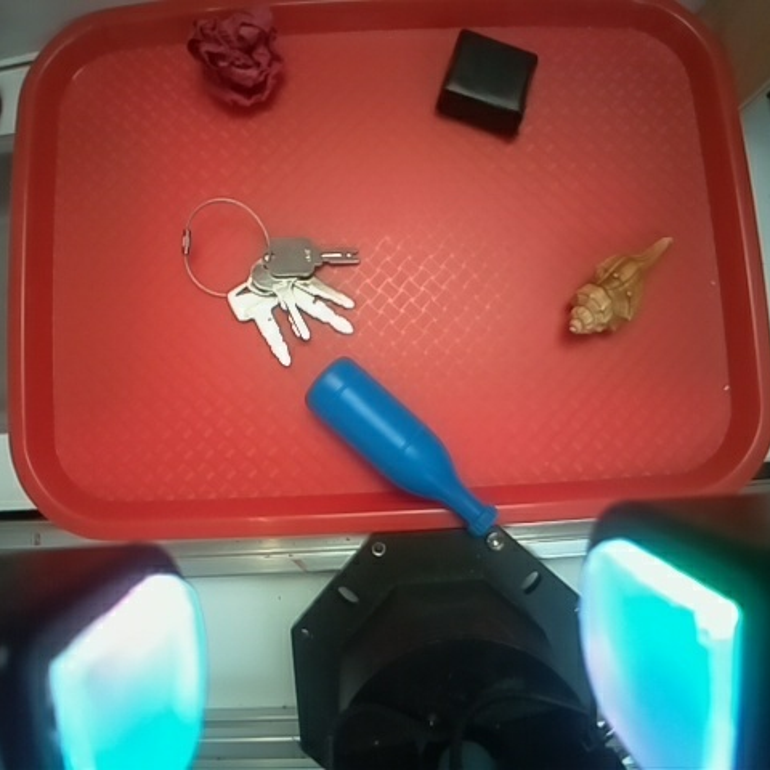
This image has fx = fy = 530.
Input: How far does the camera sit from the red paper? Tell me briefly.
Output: Roughly 28.1cm from the viewpoint.
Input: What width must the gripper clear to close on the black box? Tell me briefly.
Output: The black box: about 4.6cm.
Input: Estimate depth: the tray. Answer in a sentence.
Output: That's 28.8cm.
